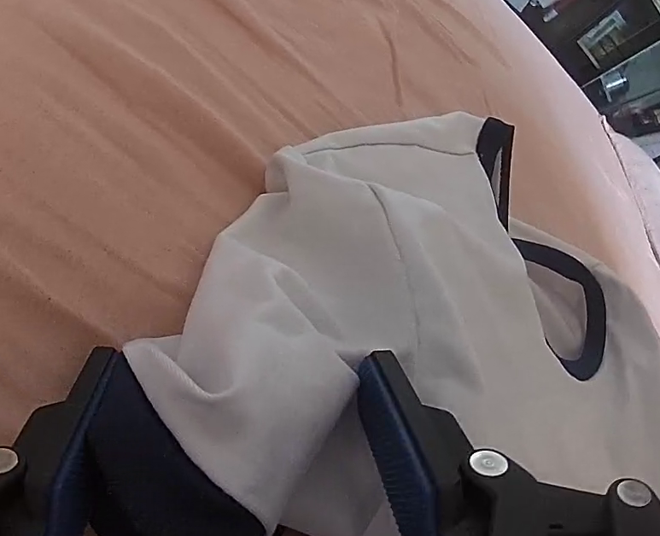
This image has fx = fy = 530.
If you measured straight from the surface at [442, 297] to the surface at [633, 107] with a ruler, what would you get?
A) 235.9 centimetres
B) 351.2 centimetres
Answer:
A
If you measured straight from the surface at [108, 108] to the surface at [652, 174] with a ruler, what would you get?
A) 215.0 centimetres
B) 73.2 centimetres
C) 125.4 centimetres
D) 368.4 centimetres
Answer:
C
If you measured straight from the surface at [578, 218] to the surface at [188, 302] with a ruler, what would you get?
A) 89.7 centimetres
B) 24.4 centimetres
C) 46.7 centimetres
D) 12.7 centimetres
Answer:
C
